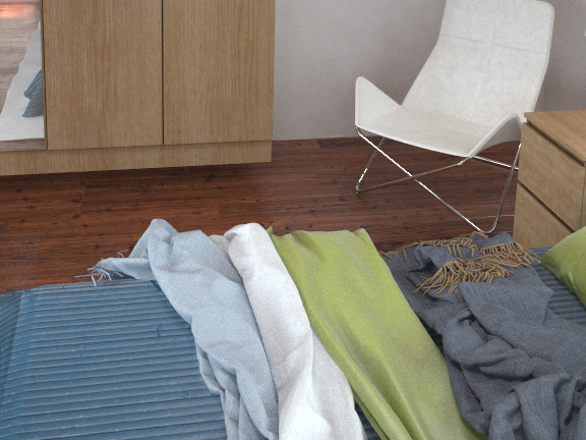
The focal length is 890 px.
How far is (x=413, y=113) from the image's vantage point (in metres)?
3.78

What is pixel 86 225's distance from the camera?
3427 mm

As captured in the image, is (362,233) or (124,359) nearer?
(124,359)

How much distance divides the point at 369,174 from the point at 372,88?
1.43 feet

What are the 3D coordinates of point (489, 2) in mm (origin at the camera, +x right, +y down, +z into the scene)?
(844, -910, 3684)

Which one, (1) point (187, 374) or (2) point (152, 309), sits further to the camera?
(2) point (152, 309)

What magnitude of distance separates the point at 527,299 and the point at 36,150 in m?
2.11

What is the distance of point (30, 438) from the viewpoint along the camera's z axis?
1894 millimetres

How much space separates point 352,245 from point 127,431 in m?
0.81

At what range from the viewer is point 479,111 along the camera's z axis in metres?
3.71

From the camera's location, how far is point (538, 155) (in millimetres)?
3031

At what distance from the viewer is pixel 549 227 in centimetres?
301

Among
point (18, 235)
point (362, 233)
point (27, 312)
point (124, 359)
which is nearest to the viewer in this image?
point (124, 359)

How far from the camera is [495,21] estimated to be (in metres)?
3.68

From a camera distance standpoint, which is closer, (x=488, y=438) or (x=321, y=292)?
(x=488, y=438)

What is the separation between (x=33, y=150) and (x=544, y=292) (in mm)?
2121

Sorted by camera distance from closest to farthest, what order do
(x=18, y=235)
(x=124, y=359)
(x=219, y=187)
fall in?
(x=124, y=359) < (x=18, y=235) < (x=219, y=187)

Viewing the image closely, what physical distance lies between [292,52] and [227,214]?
0.98 meters

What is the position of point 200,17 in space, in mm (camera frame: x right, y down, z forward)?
(-359, -767, 3370)

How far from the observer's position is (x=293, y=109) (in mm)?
4238

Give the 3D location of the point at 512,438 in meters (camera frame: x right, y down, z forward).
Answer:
(0.38, 0.37, 1.65)

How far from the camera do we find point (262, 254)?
235 cm

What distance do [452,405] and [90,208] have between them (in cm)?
205
